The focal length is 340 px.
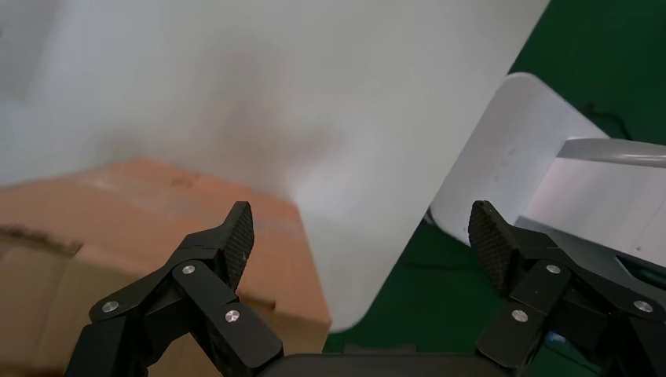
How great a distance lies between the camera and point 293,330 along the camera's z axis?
167 millimetres

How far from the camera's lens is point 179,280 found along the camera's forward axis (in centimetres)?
10.0

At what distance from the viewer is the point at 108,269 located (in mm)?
148

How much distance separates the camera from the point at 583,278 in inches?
4.00

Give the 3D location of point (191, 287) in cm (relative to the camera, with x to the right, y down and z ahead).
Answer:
(-4.1, 2.7, 9.7)

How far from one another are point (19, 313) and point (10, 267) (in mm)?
21

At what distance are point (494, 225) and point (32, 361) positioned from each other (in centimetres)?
20.4

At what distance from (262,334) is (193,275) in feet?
0.113

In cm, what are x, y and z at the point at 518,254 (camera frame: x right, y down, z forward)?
(6.4, 2.1, 11.8)

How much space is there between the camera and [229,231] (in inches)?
5.08

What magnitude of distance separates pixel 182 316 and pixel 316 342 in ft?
0.285

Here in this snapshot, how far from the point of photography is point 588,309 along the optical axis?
0.314 feet

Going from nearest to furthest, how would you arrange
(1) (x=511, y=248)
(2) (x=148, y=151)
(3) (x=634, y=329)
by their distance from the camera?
(3) (x=634, y=329) → (1) (x=511, y=248) → (2) (x=148, y=151)

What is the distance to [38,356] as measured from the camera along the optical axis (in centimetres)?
14.8

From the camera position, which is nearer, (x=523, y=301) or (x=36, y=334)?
(x=523, y=301)

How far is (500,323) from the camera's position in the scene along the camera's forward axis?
8.2 cm

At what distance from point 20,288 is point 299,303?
0.396 ft

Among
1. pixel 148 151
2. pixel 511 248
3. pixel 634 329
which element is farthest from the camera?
pixel 148 151

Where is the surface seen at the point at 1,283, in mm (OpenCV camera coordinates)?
(-138, 38, 141)

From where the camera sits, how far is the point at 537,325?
0.081 m
